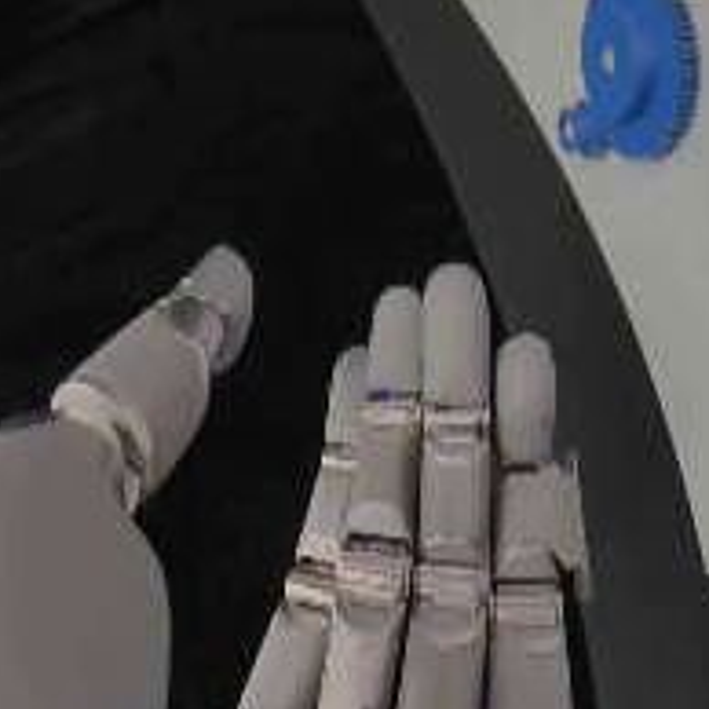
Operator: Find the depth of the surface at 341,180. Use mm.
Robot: roughly 833 mm
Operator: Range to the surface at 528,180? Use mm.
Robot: roughly 298 mm
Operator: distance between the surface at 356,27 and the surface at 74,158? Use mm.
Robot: roughly 626 mm
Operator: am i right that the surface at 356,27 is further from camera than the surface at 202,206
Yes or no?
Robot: yes
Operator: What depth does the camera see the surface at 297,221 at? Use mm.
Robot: roughly 803 mm
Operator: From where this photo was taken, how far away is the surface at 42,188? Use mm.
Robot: roughly 886 mm
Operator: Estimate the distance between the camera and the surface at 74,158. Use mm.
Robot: roughly 909 mm
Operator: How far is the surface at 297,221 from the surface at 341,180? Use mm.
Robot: roughly 97 mm
